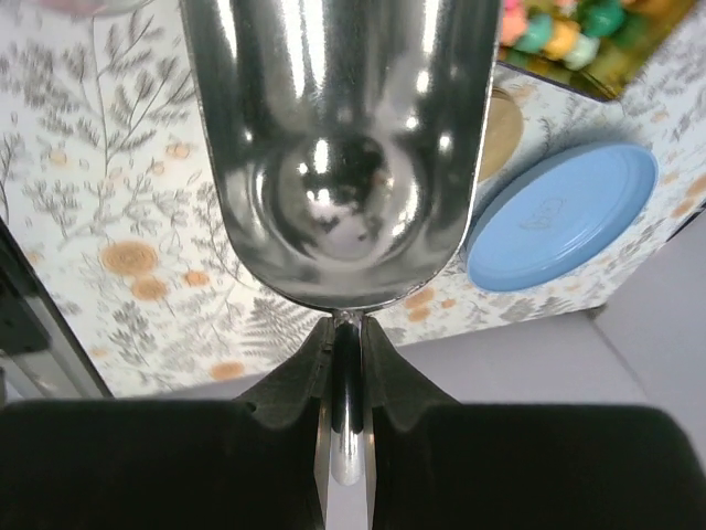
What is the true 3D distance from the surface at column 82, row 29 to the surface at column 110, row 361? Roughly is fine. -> Roughly 12 inches in a straight line.
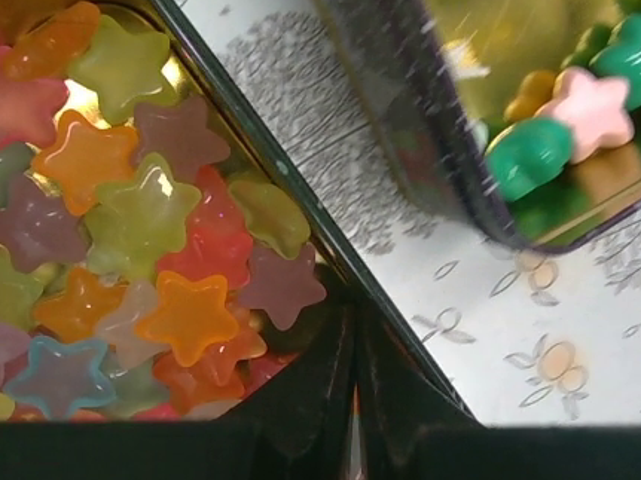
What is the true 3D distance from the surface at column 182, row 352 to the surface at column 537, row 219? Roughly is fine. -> Roughly 3 inches in a straight line.
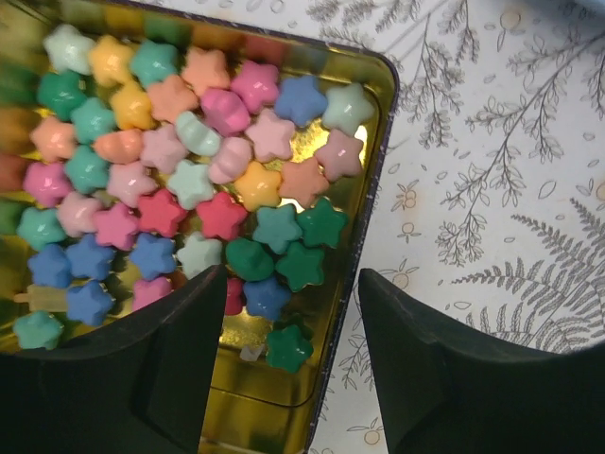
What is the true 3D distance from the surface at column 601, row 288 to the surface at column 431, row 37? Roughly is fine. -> Roughly 6 inches in a straight line.
